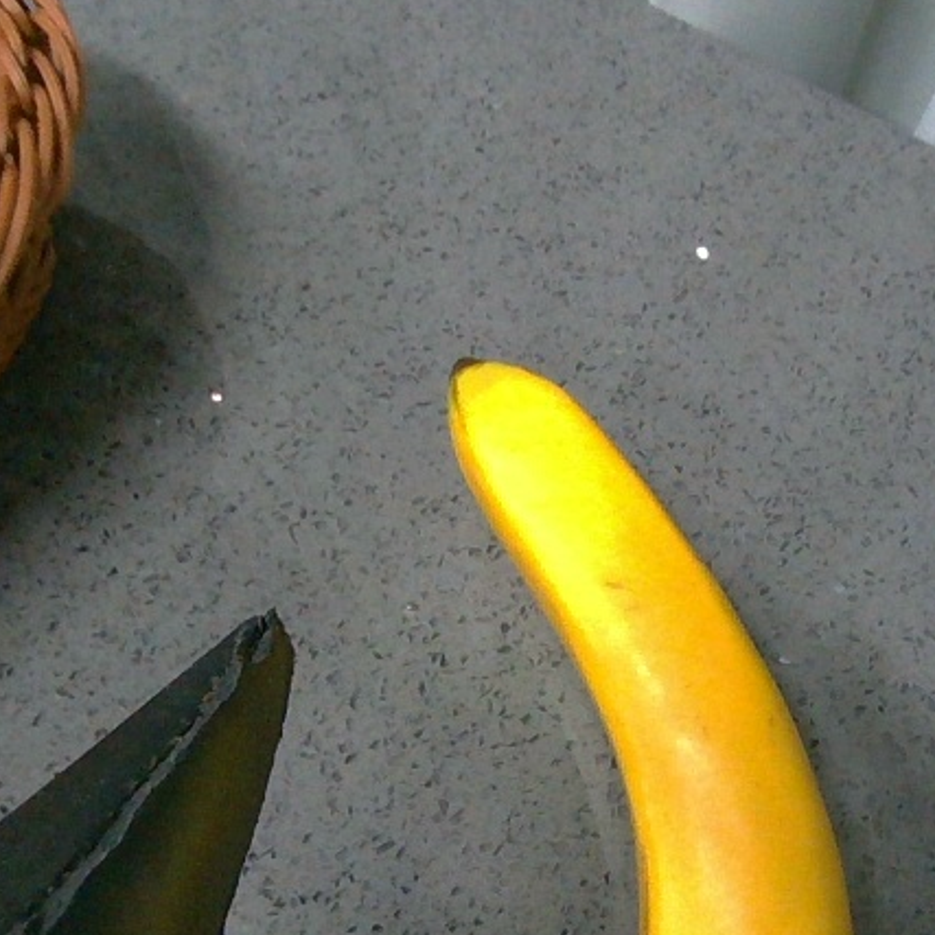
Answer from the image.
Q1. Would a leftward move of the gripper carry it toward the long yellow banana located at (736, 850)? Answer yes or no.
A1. no

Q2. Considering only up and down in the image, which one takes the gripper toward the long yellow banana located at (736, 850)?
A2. down

